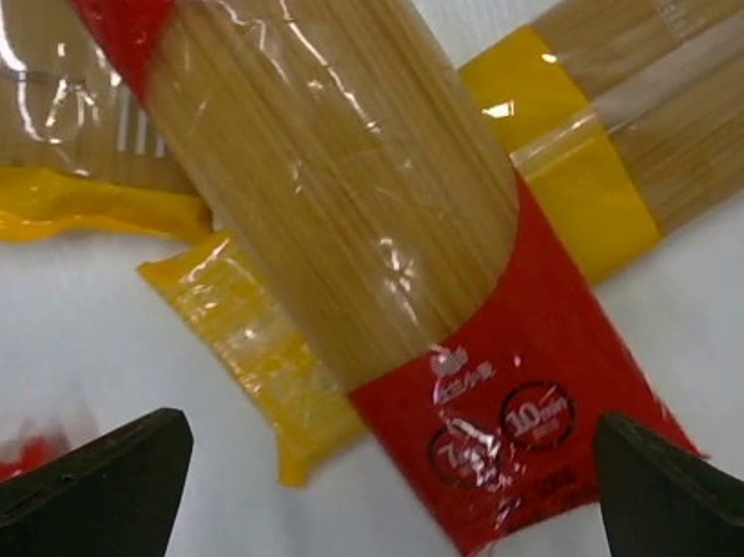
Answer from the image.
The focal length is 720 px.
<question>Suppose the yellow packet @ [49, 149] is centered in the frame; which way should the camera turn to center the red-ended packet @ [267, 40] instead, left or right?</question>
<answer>right</answer>
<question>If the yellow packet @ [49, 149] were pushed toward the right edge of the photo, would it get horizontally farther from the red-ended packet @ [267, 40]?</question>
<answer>no</answer>
